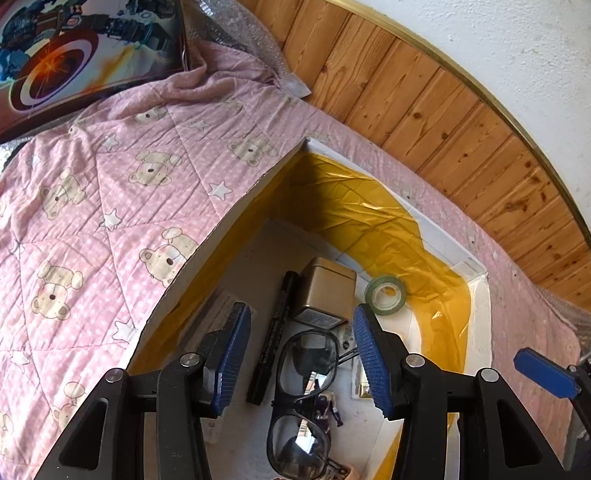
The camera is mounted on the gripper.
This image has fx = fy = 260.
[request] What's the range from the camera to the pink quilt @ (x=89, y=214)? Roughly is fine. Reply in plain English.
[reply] I'd say 220 millimeters.
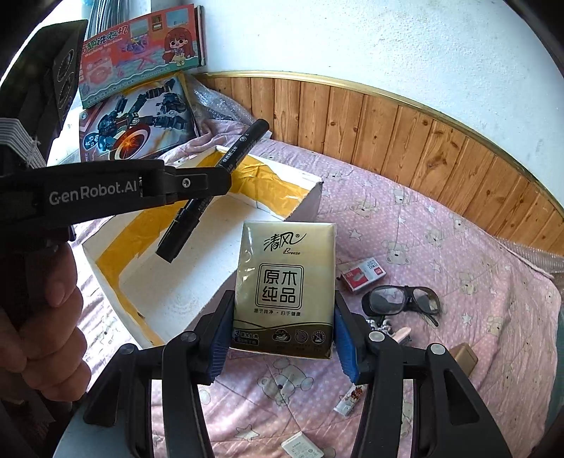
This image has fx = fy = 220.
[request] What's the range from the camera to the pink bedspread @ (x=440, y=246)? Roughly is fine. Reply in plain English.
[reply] I'd say 376 millimeters.
